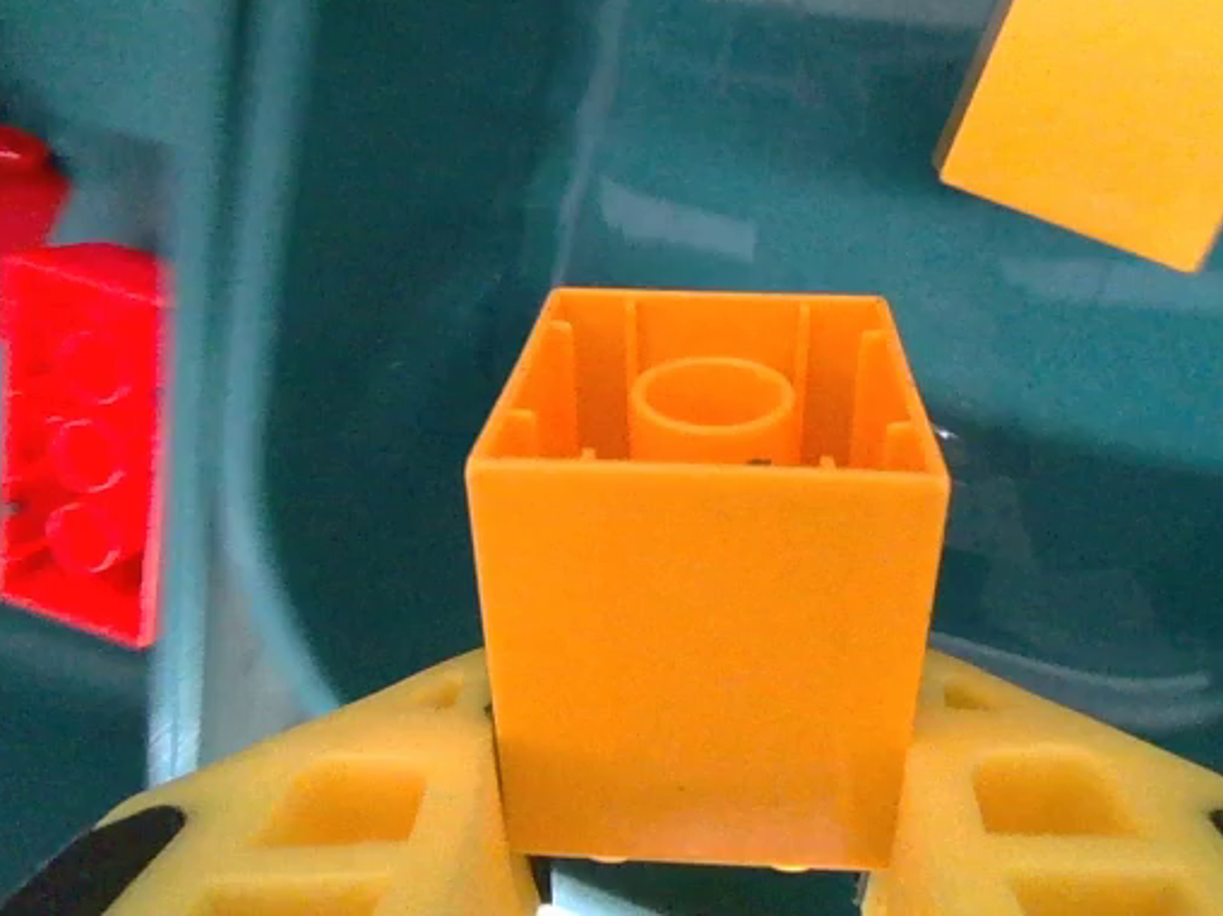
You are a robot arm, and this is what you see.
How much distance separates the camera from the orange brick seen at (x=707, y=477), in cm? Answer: 6.2 cm
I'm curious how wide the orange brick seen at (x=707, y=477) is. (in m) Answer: 0.031 m
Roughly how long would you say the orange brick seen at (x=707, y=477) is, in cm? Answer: 4.6 cm
